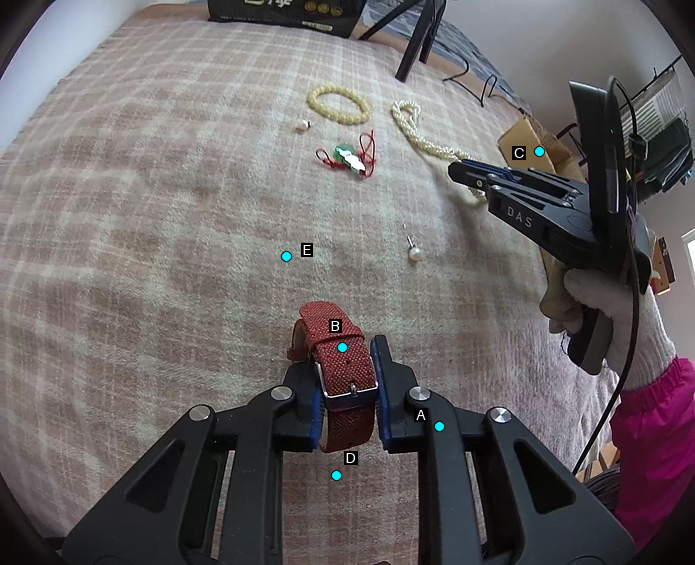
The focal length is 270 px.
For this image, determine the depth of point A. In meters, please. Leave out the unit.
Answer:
0.062
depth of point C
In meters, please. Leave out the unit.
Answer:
0.233
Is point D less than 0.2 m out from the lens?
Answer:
yes
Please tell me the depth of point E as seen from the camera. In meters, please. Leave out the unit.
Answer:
0.150
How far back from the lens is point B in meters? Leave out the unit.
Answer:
0.093
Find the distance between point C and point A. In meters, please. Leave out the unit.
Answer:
0.324
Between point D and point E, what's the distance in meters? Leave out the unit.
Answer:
0.130
